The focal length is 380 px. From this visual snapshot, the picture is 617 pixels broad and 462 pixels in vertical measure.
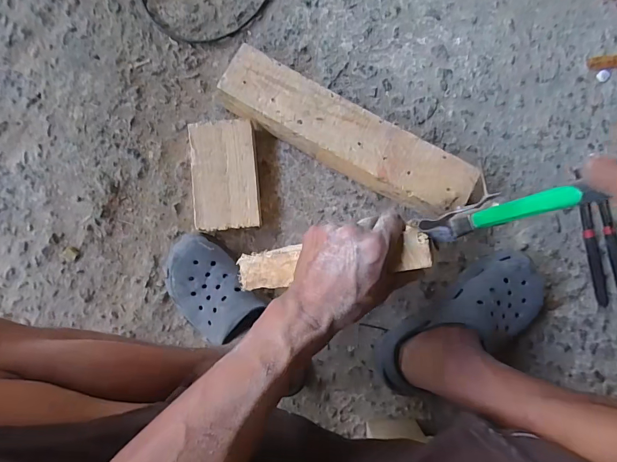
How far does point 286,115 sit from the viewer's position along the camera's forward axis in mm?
546

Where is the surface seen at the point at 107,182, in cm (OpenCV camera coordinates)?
(-33.3, -8.0, 60.0)

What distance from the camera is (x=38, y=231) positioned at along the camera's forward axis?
1.950ft

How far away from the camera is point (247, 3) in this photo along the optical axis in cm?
63.5

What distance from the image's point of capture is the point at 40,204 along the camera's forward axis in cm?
59.9

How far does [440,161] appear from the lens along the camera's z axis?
0.553 metres

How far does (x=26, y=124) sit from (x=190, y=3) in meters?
0.345

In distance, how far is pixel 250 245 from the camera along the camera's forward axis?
2.016 feet

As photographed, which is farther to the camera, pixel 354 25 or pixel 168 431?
pixel 354 25

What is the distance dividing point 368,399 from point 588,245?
0.438 m

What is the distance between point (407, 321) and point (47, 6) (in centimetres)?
80.4

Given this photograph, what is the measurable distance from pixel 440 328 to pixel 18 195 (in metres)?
0.694

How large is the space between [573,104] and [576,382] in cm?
46.0

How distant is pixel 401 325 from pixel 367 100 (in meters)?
0.378

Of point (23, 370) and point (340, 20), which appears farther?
point (340, 20)

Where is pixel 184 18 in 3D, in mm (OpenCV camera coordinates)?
(-211, -360, 625)

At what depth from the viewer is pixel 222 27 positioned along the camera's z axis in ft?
2.073

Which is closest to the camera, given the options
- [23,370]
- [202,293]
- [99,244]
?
[23,370]

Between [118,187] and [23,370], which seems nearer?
[23,370]

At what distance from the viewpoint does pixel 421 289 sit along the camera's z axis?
0.629 m

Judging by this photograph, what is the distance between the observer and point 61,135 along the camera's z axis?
602 millimetres

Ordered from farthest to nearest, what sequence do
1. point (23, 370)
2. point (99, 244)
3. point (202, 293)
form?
point (99, 244)
point (202, 293)
point (23, 370)

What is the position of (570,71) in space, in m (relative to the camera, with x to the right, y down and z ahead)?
(0.434, -0.267, 0.660)
